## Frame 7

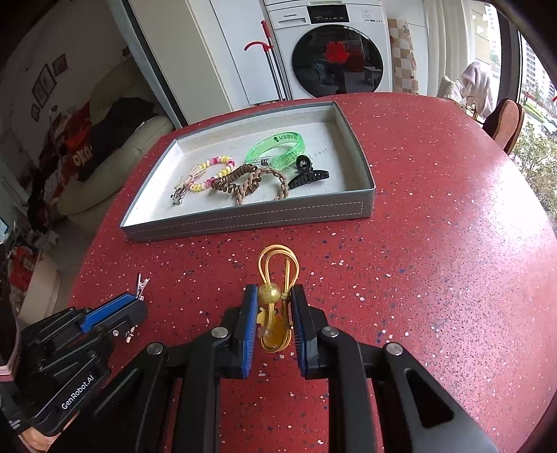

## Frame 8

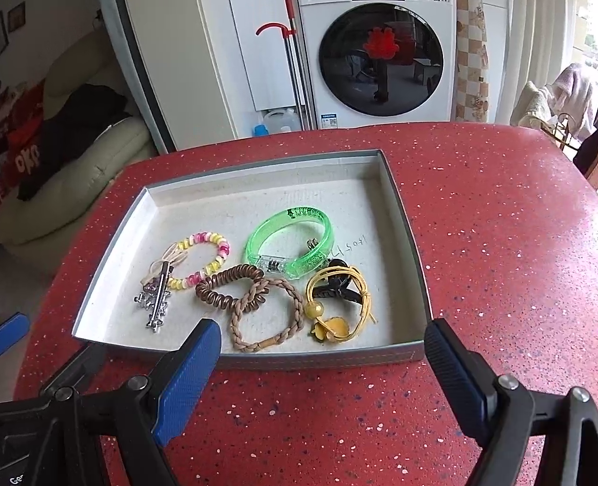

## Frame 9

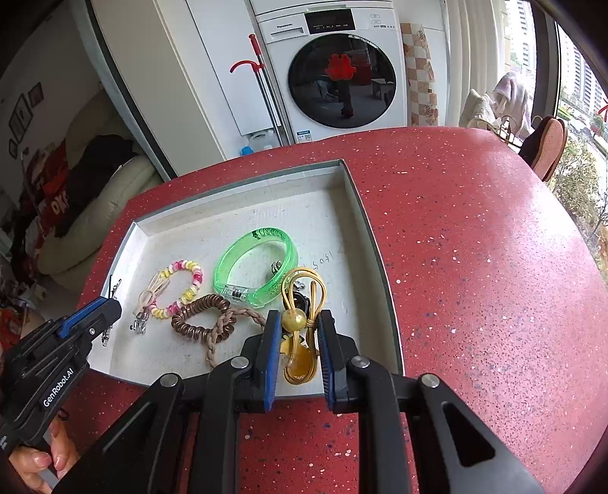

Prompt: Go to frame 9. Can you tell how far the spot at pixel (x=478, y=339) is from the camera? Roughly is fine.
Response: Depth: 126 mm.

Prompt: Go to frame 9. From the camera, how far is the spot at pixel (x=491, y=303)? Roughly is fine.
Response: It's roughly 137 mm from the lens.

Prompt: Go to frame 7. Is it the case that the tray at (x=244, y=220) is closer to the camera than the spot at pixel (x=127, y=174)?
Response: yes

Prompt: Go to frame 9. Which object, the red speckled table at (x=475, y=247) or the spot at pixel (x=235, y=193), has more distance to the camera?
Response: That would be the spot at pixel (x=235, y=193).

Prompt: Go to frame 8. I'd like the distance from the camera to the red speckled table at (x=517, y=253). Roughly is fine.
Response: Its depth is about 208 mm.

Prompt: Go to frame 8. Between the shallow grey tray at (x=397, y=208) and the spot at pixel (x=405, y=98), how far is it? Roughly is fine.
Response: The distance is about 1046 mm.

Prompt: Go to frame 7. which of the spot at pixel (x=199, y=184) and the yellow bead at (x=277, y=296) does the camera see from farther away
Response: The spot at pixel (x=199, y=184), I'd say.

